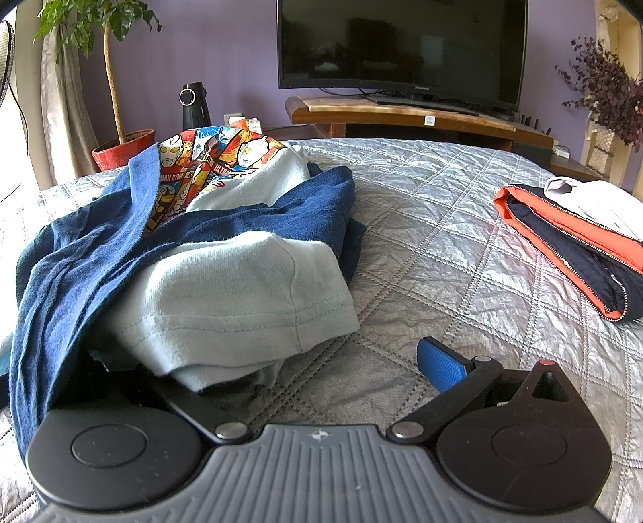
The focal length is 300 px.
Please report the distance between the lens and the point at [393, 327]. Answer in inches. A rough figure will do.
6
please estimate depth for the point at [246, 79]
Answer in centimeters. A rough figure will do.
105
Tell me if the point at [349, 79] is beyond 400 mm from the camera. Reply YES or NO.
YES.
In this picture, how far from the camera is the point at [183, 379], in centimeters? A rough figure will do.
7
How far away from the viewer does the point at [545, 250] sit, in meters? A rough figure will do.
0.19
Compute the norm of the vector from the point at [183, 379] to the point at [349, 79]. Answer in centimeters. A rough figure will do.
103
